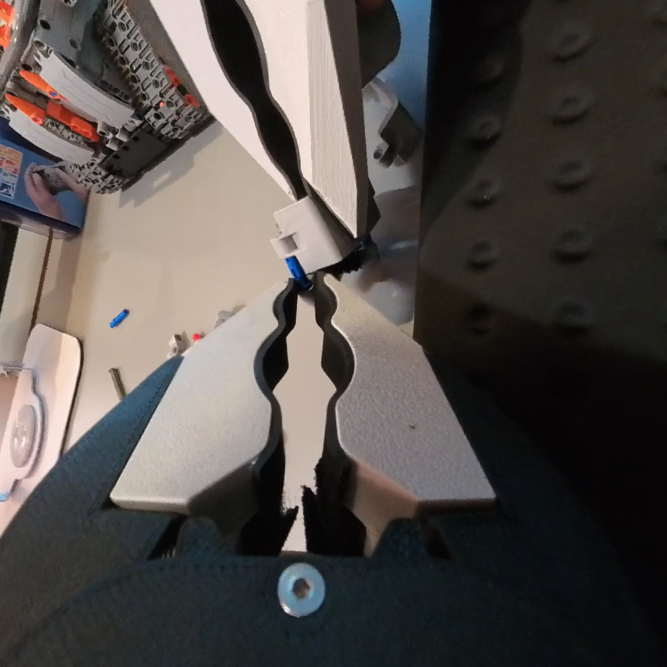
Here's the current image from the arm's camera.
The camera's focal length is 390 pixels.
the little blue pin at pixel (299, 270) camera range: 138 millimetres.
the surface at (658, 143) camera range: 108 millimetres.
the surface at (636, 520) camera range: 100 millimetres.
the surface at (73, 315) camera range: 382 millimetres.
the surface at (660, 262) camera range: 104 millimetres.
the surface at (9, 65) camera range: 218 millimetres.
